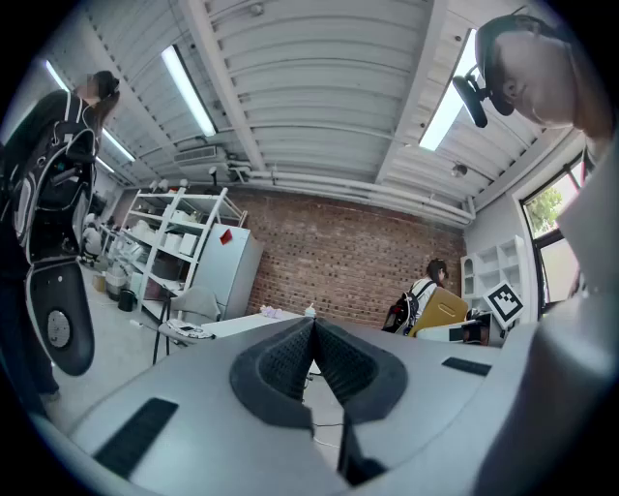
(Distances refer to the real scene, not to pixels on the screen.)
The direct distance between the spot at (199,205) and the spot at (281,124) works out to 1.79 meters.
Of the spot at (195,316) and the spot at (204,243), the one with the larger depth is the spot at (204,243).
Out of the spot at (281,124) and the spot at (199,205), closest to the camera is the spot at (281,124).
